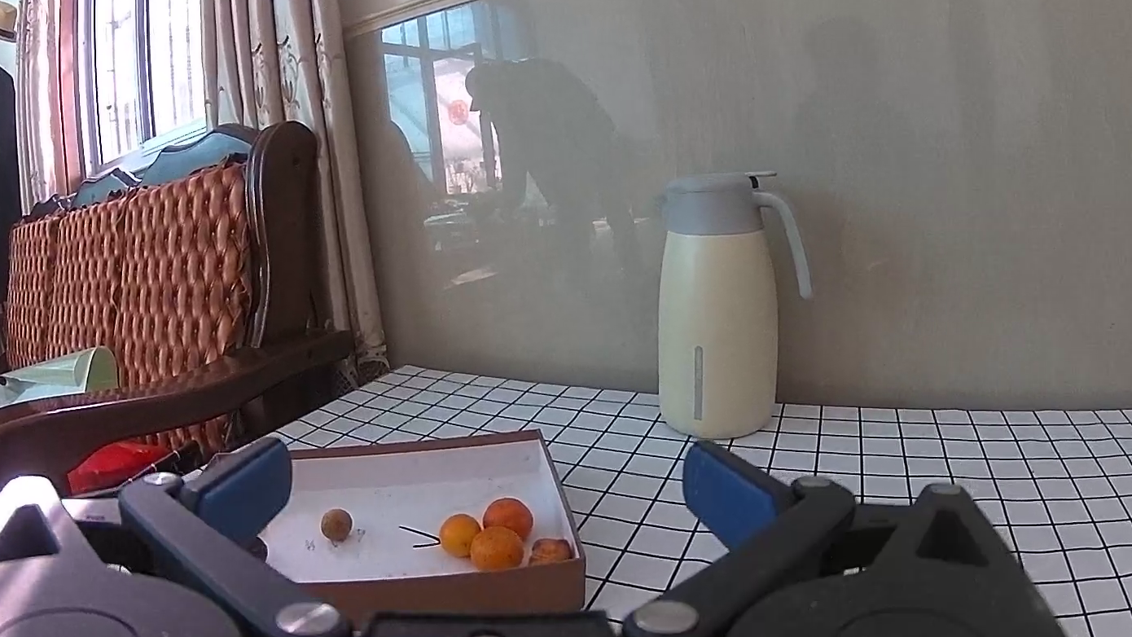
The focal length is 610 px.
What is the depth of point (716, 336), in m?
0.577
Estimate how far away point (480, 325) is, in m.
0.901
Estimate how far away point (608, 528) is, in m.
0.479
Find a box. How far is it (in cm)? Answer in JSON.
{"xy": [392, 489], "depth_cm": 56.9}
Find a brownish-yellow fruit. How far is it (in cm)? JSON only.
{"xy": [461, 529], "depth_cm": 45.2}
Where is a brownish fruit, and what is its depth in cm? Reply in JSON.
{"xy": [497, 547], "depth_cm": 41.9}
